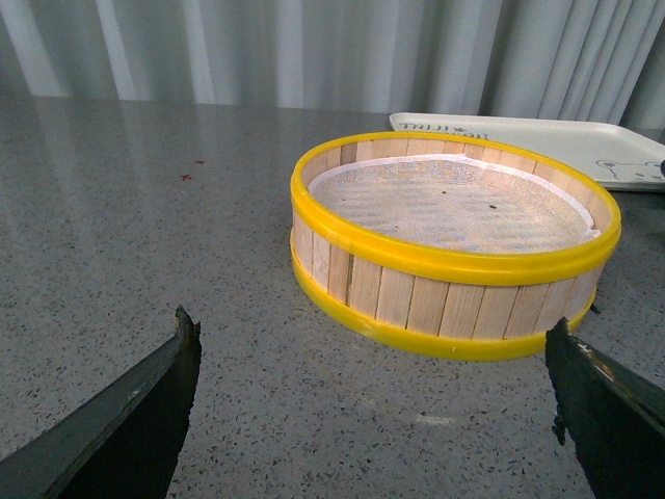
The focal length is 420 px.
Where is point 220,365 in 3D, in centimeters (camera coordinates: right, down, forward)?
(-5.9, 5.8, 22.1)

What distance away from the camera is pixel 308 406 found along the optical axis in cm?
20.1

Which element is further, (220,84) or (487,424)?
(220,84)

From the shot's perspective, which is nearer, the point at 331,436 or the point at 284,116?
the point at 331,436

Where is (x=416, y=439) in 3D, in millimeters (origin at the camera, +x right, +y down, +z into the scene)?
(38, 84, 189)

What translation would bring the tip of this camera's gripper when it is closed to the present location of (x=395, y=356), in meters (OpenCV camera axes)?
(0.027, 0.035, 0.131)

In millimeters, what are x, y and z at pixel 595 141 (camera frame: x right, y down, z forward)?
(413, -178, 644)

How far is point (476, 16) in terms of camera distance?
64.9 centimetres

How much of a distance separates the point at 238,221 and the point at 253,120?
0.36m

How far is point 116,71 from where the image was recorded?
2.290 ft

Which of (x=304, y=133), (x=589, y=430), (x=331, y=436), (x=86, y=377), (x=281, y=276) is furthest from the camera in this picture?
(x=304, y=133)

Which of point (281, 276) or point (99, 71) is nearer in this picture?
point (281, 276)

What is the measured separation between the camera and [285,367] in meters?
0.22

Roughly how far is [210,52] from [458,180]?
0.51 m

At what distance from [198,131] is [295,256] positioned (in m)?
0.39

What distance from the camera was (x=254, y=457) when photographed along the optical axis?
0.18 m

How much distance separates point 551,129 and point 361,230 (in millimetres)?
621

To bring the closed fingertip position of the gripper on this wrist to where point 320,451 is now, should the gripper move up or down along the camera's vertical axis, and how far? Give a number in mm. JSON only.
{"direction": "down", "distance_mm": 64}

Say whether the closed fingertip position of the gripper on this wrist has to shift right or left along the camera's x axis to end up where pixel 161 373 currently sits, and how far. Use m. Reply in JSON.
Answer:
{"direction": "left", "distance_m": 0.042}

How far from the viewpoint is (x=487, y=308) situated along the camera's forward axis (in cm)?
21.3

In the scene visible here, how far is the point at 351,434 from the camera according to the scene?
0.620 ft

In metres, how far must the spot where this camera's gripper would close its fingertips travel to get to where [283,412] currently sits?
0.11

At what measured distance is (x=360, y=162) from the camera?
0.37 meters

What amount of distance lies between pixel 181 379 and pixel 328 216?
15.5cm

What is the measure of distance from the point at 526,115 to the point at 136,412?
802mm

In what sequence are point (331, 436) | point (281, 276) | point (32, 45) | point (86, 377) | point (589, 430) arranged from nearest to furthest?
point (589, 430) → point (331, 436) → point (86, 377) → point (281, 276) → point (32, 45)

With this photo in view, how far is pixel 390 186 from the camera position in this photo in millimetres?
366
